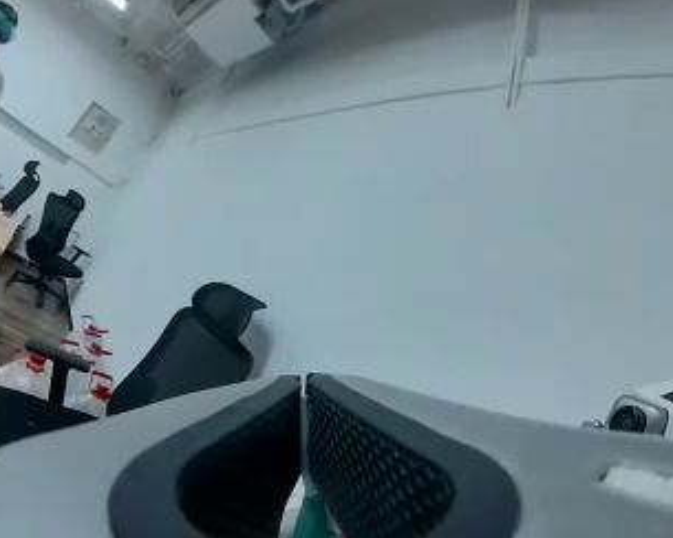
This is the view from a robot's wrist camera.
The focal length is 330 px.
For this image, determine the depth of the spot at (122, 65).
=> Approx. 11.6 feet
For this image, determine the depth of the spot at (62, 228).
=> Approx. 10.0 feet
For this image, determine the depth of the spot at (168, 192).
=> Approx. 8.5 feet
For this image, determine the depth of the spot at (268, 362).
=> Approx. 3.9 feet
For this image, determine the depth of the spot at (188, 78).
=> Approx. 12.5 feet
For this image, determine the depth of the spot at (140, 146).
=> Approx. 13.5 feet
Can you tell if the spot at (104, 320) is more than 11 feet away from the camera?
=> No
